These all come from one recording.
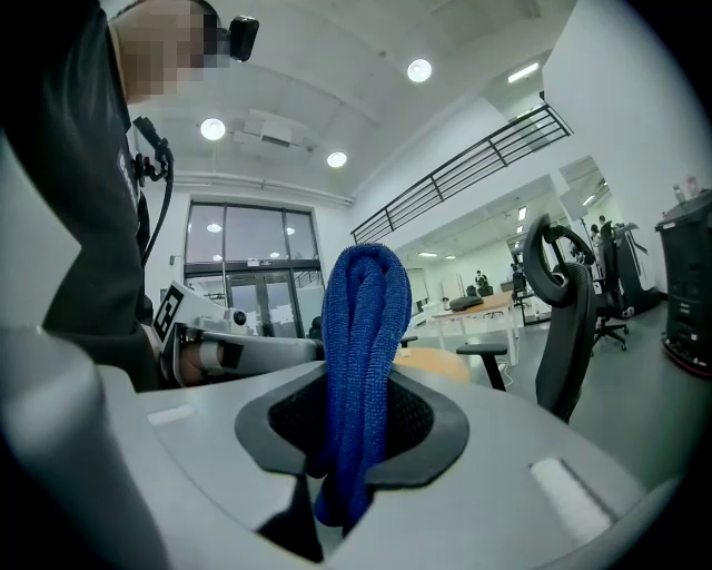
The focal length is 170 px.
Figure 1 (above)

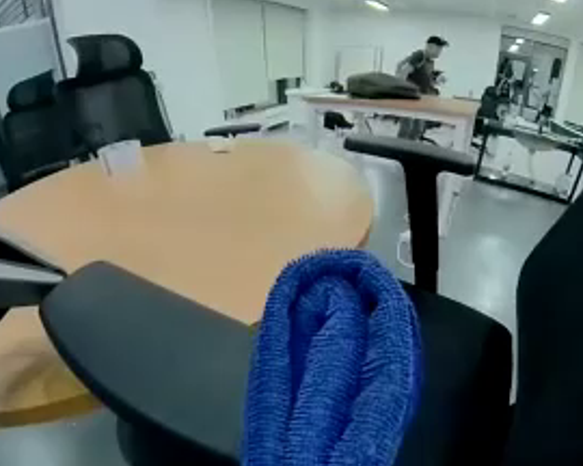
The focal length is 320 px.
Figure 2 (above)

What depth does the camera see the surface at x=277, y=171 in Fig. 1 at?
Roughly 4.08 metres from the viewpoint.
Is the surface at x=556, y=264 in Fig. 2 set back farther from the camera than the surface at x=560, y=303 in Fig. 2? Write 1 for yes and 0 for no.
1
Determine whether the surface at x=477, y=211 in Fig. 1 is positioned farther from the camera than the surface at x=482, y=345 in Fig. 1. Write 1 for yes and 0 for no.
1
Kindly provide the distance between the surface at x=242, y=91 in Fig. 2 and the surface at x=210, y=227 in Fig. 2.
Close to 6.26 metres.
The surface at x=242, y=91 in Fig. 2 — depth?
I'd estimate 6.11 metres.
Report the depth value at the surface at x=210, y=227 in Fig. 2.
0.48 metres.
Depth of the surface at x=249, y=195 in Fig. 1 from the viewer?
About 3.79 metres.
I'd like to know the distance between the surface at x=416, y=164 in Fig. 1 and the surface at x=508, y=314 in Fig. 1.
The distance is about 4.06 metres.
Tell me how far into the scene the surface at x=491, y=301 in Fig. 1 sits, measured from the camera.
Roughly 1.81 metres.
